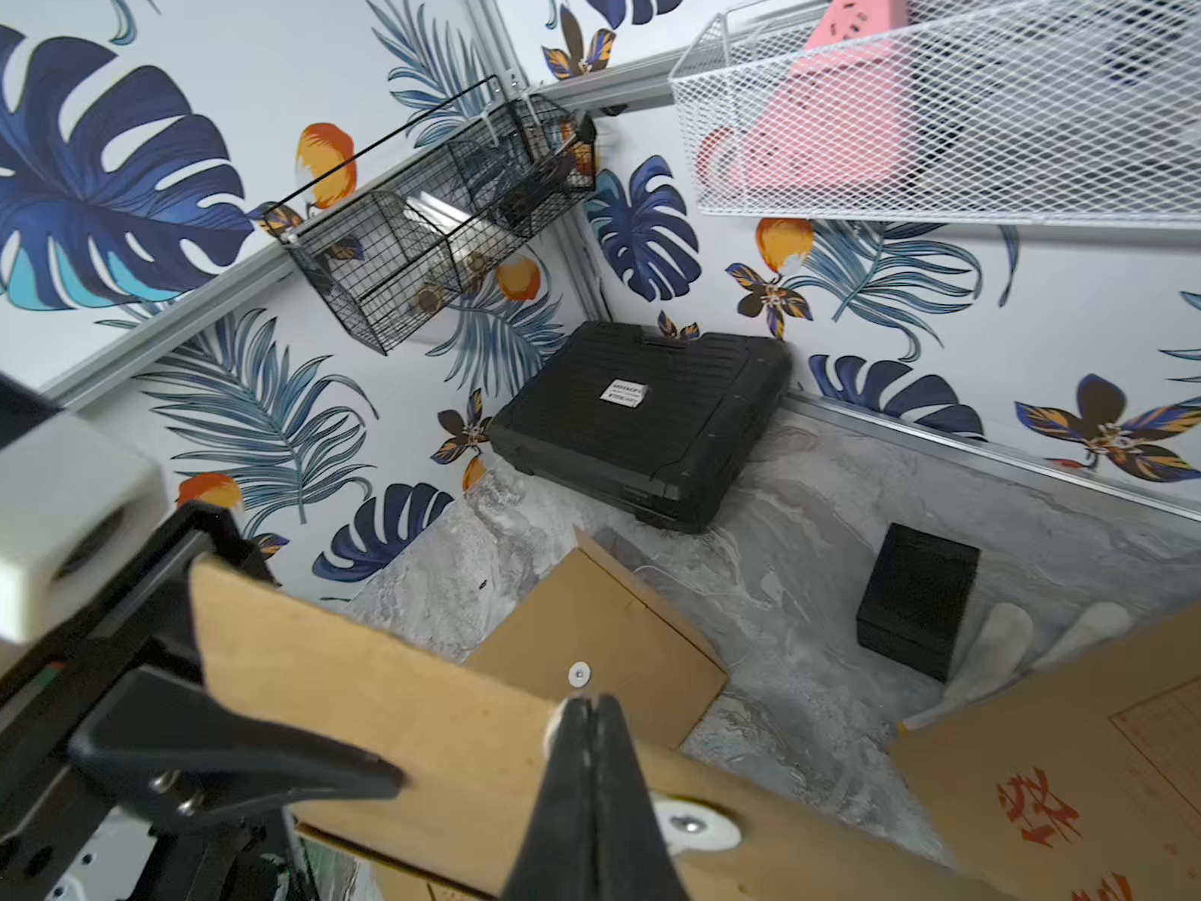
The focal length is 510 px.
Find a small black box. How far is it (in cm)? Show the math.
Pixel: (913, 607)
Endpoints: (898, 661), (936, 536)
Size in pixels = √((936 − 898)² + (661 − 536)²) = 131 px
Physical size ≈ 10.7 cm
Distance from the camera = focal length × physical size / size in pixels = 510 × 10.7 / 131 = 41.7 cm
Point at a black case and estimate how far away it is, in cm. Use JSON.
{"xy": [655, 459], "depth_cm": 60.0}
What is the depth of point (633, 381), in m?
0.720
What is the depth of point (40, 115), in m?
0.450
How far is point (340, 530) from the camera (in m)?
0.750
